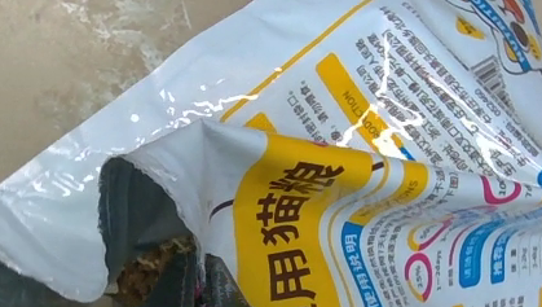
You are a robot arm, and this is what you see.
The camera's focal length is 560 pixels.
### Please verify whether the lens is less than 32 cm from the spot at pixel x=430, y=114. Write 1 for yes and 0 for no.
1

